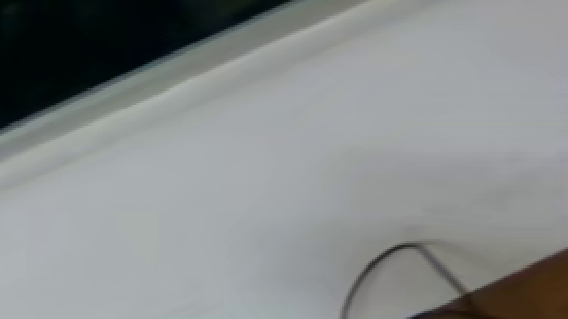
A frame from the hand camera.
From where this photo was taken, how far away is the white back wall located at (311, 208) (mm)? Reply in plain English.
The range from the camera to the white back wall located at (311, 208) is 623 millimetres.
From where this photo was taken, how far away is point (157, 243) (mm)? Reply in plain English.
The range from the camera to point (157, 243) is 595 millimetres.
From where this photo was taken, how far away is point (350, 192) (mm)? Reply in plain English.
The range from the camera to point (350, 192) is 625 millimetres.
